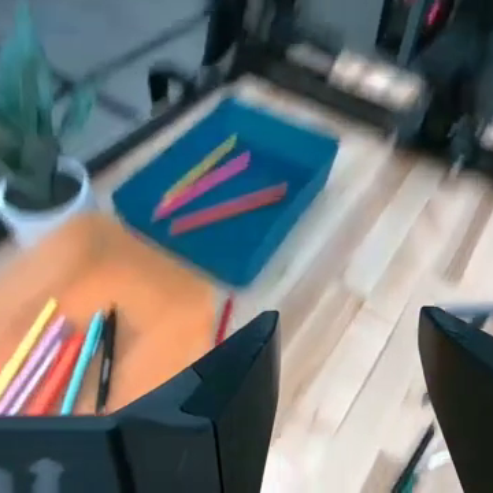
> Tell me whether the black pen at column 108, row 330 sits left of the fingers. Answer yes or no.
yes
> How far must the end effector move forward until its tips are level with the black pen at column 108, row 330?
Around 30.7 cm forward.
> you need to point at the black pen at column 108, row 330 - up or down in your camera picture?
In the picture, down.
